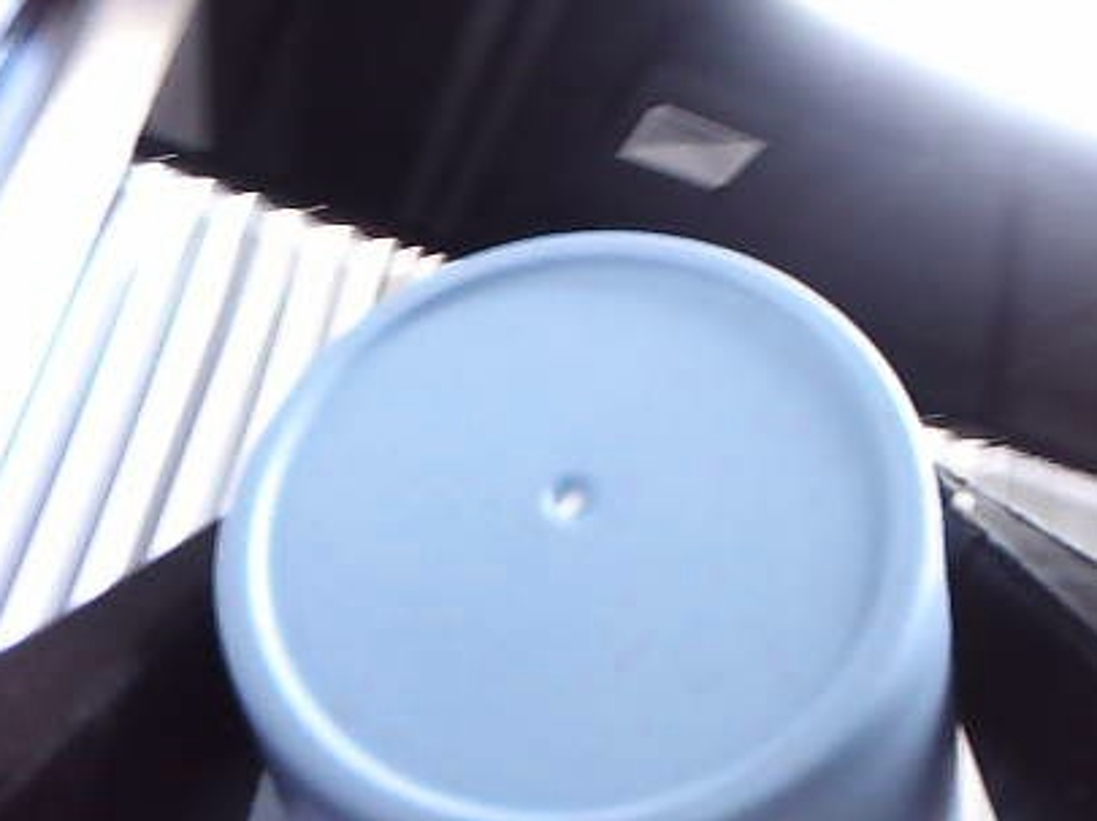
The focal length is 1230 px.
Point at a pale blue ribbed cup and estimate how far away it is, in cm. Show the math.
Location: (583, 600)
Opposite edges: (218, 571), (941, 571)
Apparent span = 941 - 218 = 723 px
Physical span ≈ 5.6 cm
Distance from the camera = focal length · physical span / apparent span = 1230 · 5.6 / 723 = 9.5 cm
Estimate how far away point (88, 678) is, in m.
0.089
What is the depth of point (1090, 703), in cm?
9.7
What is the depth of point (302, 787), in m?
0.086
